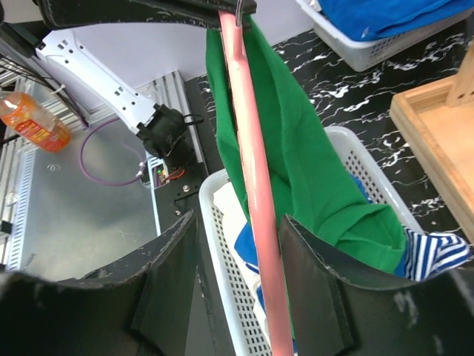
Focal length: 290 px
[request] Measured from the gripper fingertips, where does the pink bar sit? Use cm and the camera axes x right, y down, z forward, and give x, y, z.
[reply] (0.7, -4.0, -0.4)
